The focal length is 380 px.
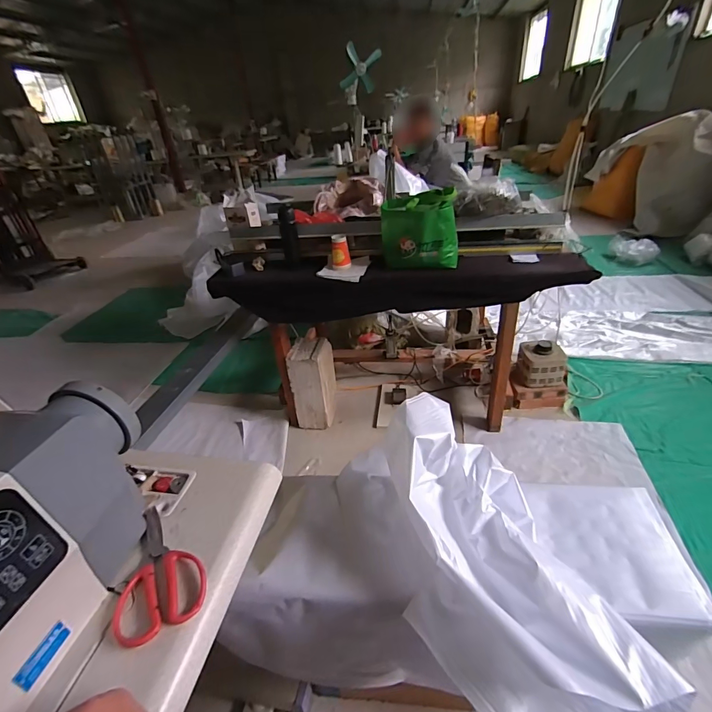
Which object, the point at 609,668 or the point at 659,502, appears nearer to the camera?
the point at 609,668

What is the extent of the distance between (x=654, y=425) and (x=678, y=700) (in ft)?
4.85

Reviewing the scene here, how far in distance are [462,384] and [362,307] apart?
0.85 m

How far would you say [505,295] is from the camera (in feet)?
4.41

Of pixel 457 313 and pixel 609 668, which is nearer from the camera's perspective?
pixel 609 668

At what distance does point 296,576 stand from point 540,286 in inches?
44.09

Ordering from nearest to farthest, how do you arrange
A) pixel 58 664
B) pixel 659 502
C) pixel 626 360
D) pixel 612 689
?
pixel 58 664 < pixel 612 689 < pixel 659 502 < pixel 626 360

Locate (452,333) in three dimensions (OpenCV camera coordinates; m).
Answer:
(0.518, -0.122, 2.037)

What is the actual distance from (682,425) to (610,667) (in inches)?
61.09

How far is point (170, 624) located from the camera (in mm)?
435

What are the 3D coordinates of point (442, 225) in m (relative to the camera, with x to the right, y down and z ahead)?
(0.275, -0.414, 1.199)

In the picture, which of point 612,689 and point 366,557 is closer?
point 612,689

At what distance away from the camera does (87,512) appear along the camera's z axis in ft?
1.42

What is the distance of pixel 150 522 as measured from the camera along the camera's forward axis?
556 mm

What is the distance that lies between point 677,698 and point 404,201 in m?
1.26

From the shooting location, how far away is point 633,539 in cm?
71.6

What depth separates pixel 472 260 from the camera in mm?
1348

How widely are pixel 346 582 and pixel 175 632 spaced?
332 mm

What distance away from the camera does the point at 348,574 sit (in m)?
0.69

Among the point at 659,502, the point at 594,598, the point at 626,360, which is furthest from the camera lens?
the point at 626,360

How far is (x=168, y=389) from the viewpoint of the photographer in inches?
52.67

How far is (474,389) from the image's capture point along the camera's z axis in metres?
1.99

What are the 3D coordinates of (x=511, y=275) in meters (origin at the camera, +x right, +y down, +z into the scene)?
(0.523, -0.271, 1.272)
